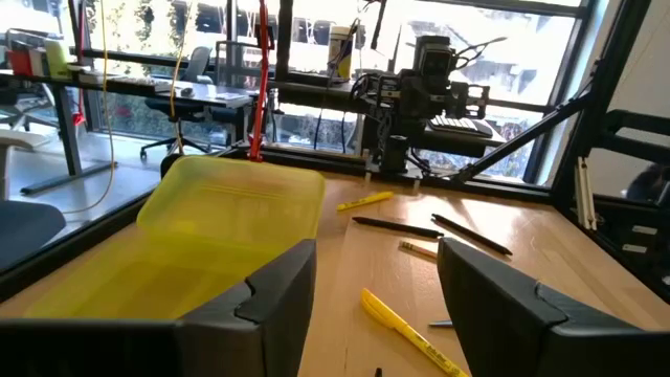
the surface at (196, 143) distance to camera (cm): 340.9
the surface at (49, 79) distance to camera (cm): 200.8
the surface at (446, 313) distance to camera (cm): 37.1
